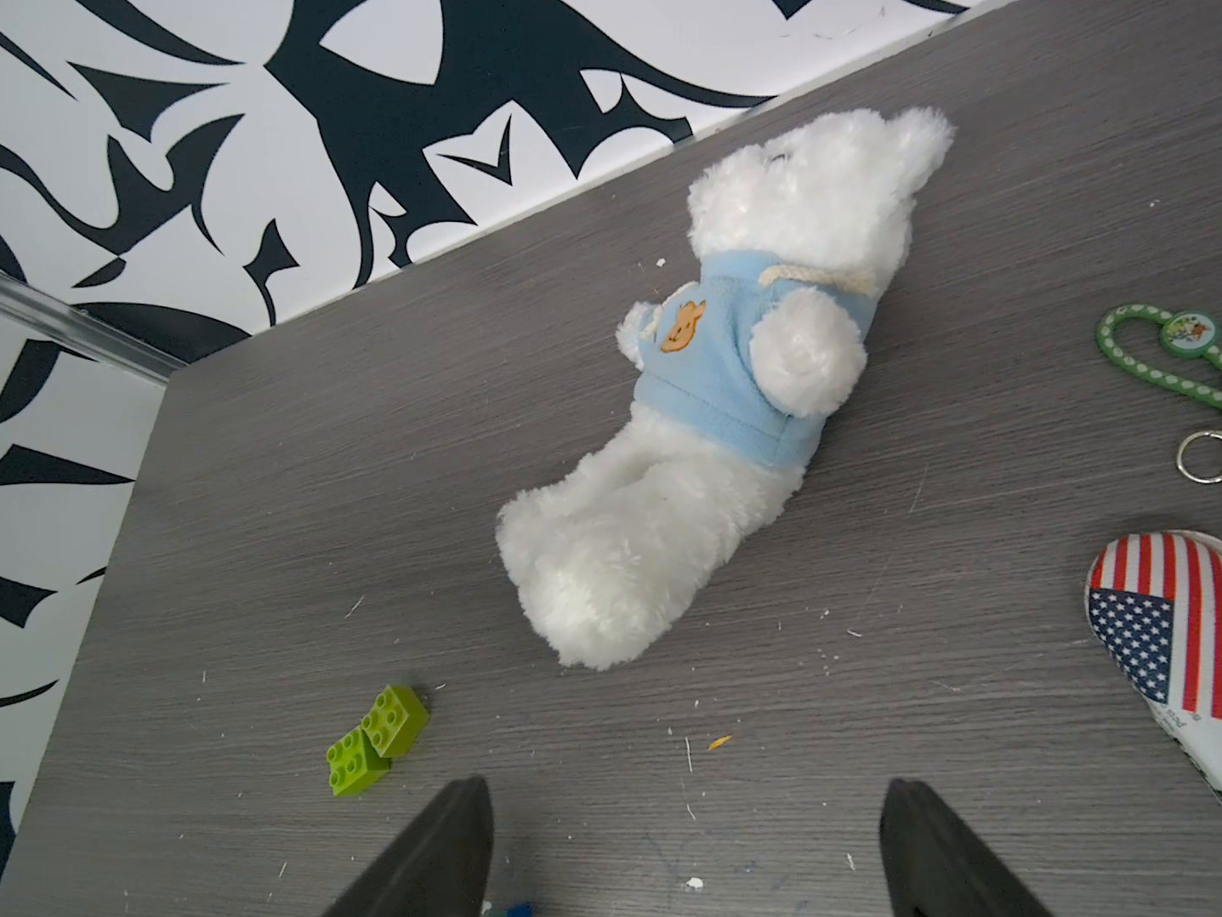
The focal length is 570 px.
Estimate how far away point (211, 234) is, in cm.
60.6
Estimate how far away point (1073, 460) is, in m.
0.287
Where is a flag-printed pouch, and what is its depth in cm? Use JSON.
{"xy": [1216, 692], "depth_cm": 21.3}
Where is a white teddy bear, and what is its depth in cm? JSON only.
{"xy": [729, 415], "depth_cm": 27.6}
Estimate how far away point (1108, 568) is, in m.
0.245
